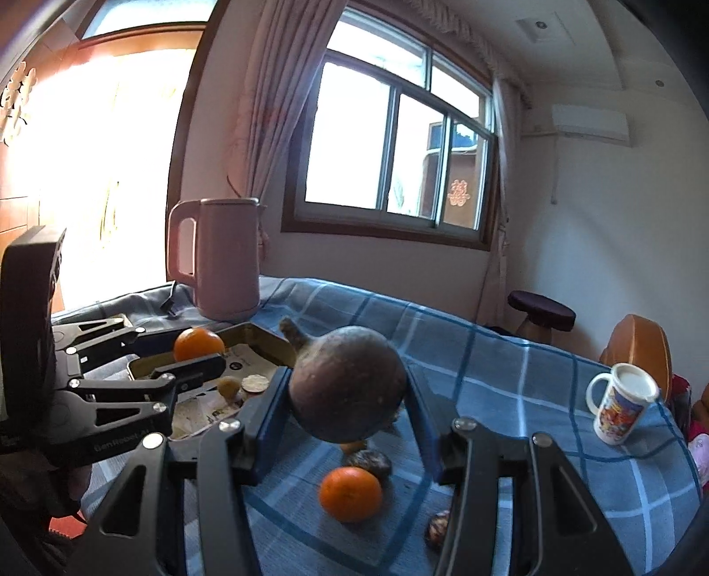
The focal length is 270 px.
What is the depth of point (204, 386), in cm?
29.3
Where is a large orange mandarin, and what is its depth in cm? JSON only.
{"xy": [350, 492], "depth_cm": 15.9}
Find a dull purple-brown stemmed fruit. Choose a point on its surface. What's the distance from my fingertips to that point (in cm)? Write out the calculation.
Where the fingertips would meet: at (348, 378), depth ≈ 12.9 cm
Dull purple-brown stemmed fruit: at (348, 380), depth ≈ 9.0 cm
Ahead = object depth − fingertip depth = 9.0 − 12.9 = -3.9 cm
Right of the fingertips ≈ 0.0 cm
Down from the fingertips ≈ -1.0 cm
Distance = √(ahead² + right² + down²) = √((-3.9)² + 0.0² + (-1.0)²) = 4.0 cm
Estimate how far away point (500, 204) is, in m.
2.013
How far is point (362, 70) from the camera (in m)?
1.136
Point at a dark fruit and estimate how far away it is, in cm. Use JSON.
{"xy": [372, 461], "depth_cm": 20.5}
